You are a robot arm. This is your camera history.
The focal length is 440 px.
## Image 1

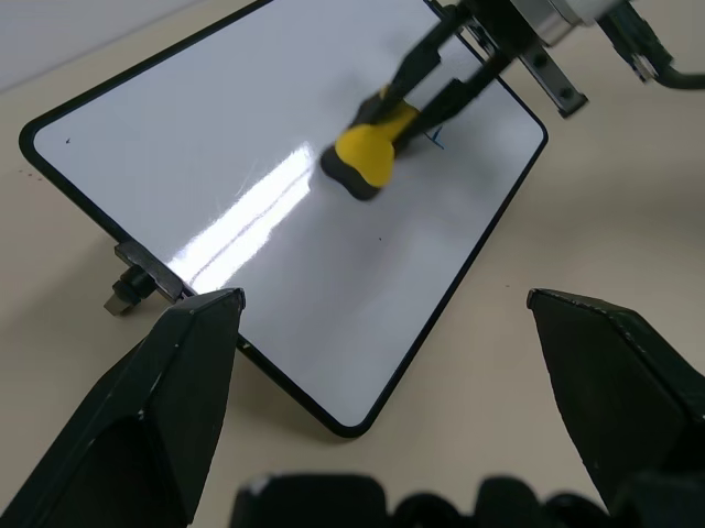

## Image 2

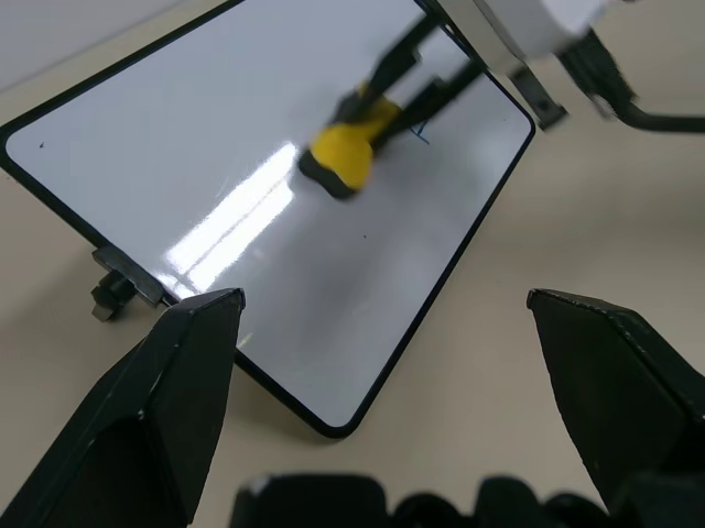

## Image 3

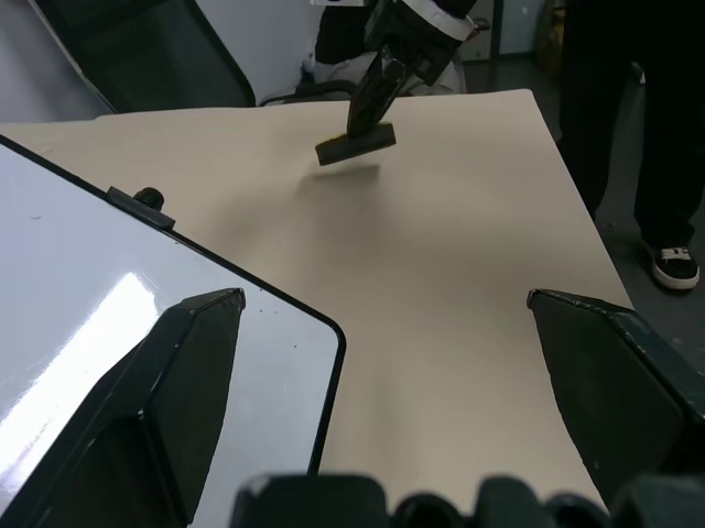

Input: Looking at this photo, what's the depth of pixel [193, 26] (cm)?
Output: 98 centimetres
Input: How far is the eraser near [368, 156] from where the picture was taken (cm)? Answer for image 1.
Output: 23 centimetres
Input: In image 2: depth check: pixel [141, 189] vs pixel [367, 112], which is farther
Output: pixel [367, 112]
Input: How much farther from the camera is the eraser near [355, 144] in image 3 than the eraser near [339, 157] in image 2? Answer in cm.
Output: 16 centimetres
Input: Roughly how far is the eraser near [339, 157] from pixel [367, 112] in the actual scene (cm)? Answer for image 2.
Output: 3 centimetres
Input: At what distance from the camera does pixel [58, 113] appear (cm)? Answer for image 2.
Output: 19 centimetres
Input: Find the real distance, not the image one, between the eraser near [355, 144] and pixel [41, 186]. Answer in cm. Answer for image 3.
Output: 25 centimetres
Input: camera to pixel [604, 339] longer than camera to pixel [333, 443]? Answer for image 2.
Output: no
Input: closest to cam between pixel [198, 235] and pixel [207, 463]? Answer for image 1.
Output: pixel [207, 463]
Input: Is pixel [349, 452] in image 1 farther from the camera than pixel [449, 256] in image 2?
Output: no
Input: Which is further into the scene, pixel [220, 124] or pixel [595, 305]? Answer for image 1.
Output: pixel [220, 124]
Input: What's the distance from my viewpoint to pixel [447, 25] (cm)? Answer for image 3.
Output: 28 centimetres
